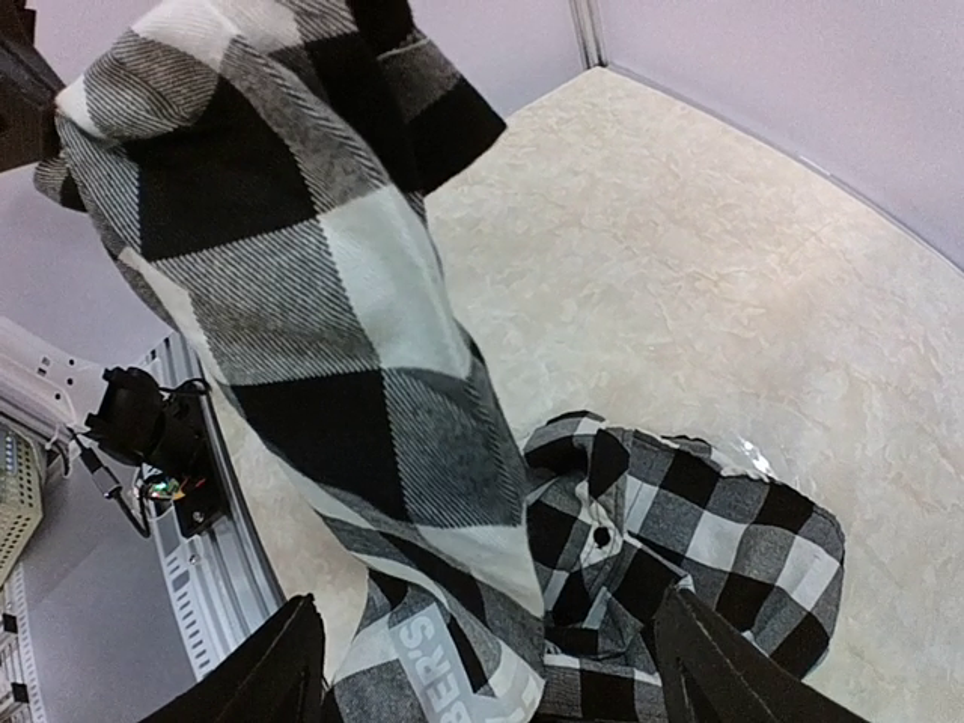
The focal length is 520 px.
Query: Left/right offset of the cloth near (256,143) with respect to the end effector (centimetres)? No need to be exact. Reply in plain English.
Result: Seen from the wrist camera, the cloth near (256,143) is offset from the fingertips by 4 cm to the left.
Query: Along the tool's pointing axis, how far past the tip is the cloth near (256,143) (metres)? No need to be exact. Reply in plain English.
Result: The along-axis distance from the fingertips to the cloth near (256,143) works out to 0.03 m.
